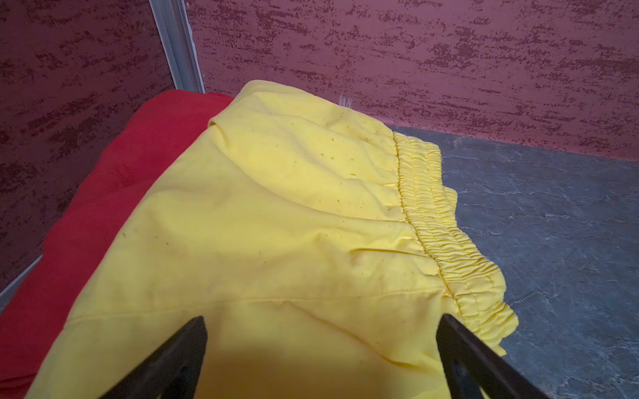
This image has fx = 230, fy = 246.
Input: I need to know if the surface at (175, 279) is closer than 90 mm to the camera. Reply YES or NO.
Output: NO
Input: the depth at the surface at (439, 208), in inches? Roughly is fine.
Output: 8 in
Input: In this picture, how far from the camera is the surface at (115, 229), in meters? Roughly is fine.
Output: 0.17 m
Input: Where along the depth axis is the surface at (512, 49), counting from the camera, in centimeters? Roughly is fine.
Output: 34 cm
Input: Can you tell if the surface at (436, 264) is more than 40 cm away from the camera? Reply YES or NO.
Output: NO
